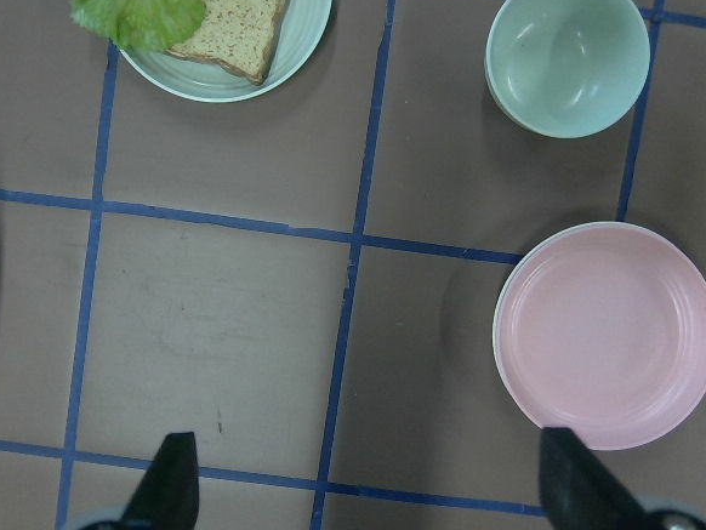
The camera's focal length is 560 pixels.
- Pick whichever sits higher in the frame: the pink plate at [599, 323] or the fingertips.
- In the frame, the pink plate at [599, 323] appears higher than the fingertips.
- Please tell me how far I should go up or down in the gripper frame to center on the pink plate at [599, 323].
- Shift 0.058 metres down.
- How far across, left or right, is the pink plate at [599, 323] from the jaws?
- Probably 0.248 metres to the right.
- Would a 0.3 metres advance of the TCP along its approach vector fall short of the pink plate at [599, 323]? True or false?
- True
